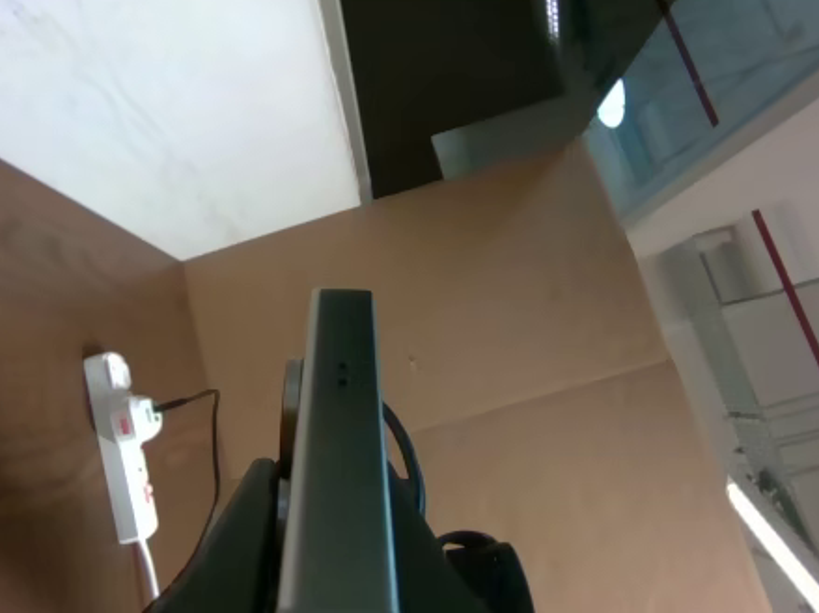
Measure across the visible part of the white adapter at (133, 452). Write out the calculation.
Physical span ≈ 20.5 cm
Edge pixels: (113, 353), (151, 533)
Apparent span = √((151 - 113)² + (533 - 353)²) = 184 px
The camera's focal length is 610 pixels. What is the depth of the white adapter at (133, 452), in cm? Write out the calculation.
Distance = focal length × physical span / apparent span = 610 × 20.5 / 184 = 68.0 cm
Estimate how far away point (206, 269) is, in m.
1.137
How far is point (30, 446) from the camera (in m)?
0.543
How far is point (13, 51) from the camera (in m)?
0.487
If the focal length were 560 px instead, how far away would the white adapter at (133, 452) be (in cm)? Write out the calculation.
Distance = focal length × physical span / apparent span = 560 × 20.5 / 184 = 62.4 cm
